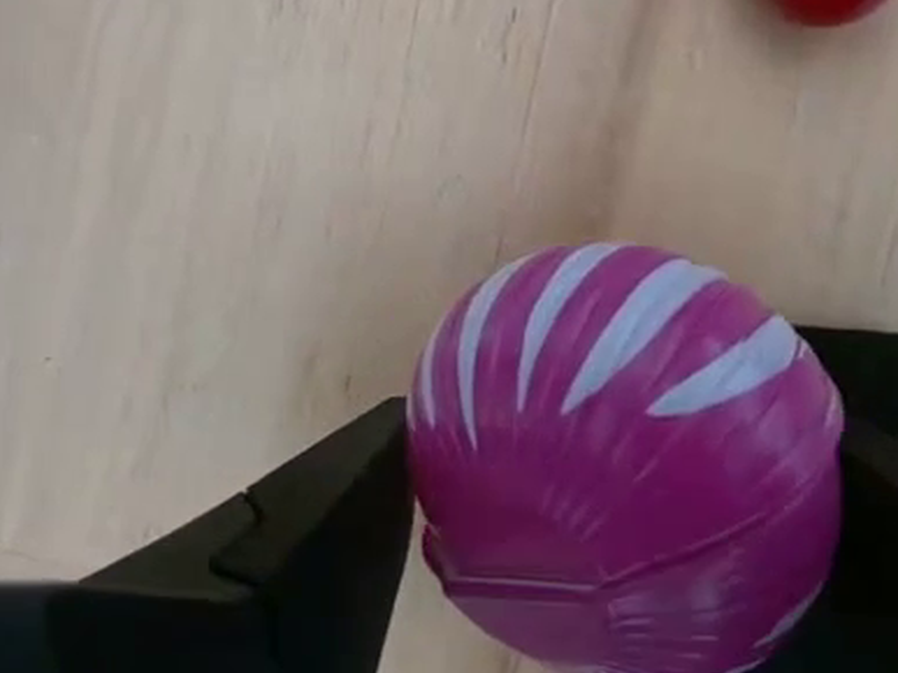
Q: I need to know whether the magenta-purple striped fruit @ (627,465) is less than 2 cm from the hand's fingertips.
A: no
